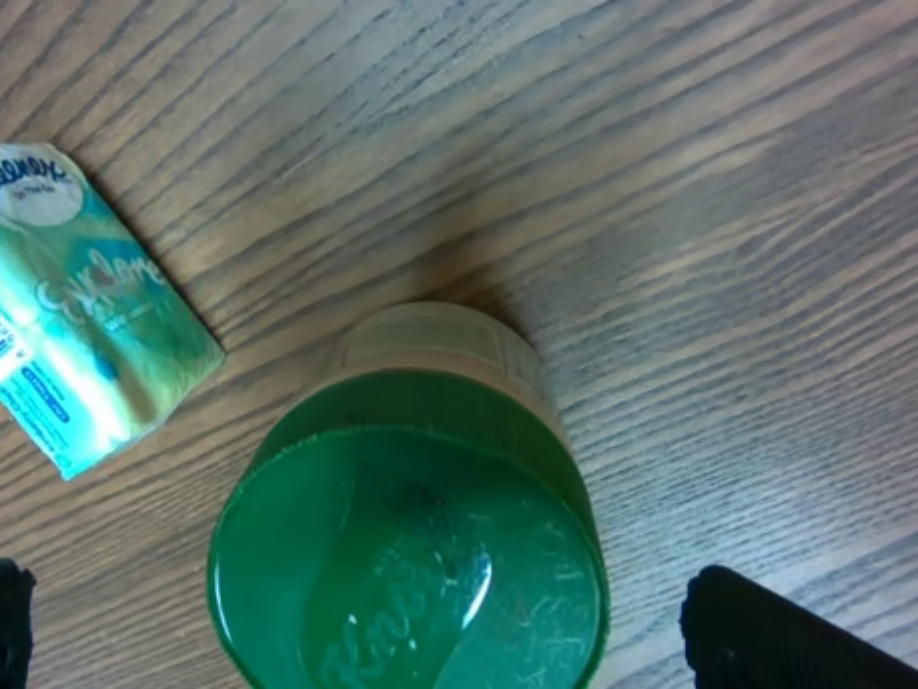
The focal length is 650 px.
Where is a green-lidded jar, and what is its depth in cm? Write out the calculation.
Location: (411, 541)
Edges: (223, 511), (592, 511)
Size in pixels = 592 − 223 = 369 px
Physical size ≈ 5.6 cm
Depth = focal length × physical size / size in pixels = 650 × 5.6 / 369 = 9.9 cm
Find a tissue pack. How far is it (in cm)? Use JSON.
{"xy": [37, 301], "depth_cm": 13.6}
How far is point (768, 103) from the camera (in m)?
0.149
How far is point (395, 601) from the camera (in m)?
0.102
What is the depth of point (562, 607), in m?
0.097
